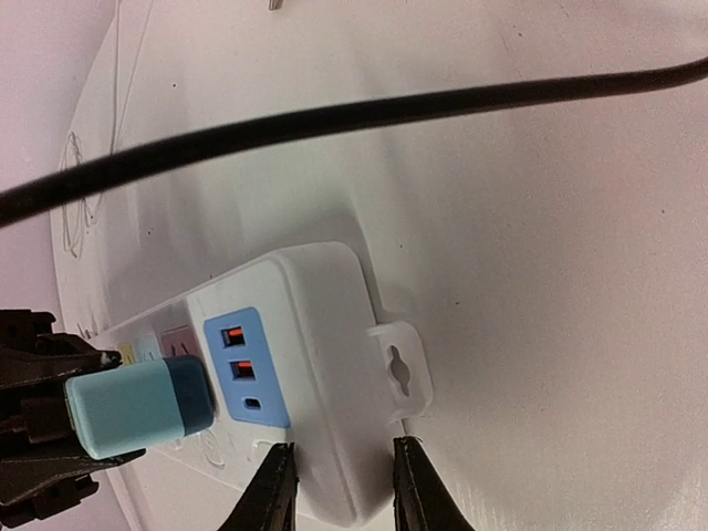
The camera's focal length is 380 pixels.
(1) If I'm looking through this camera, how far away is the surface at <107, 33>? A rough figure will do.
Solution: 28 centimetres
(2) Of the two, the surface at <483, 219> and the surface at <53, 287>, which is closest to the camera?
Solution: the surface at <483, 219>
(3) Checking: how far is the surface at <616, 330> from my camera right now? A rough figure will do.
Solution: 7 centimetres
